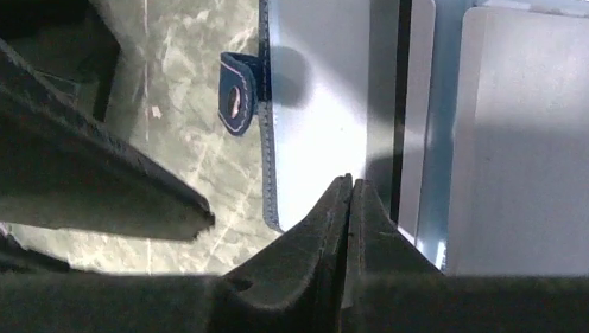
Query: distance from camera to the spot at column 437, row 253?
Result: 136 mm, roughly.
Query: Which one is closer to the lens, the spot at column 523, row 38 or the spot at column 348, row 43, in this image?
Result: The spot at column 523, row 38 is closest.
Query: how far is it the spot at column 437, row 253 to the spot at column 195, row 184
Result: Approximately 136 mm.
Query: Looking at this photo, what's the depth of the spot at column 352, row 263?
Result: I'd say 87 mm.
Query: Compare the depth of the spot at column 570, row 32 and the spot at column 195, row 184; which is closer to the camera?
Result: Looks like the spot at column 570, row 32.
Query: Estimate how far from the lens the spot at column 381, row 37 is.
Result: About 130 mm from the camera.
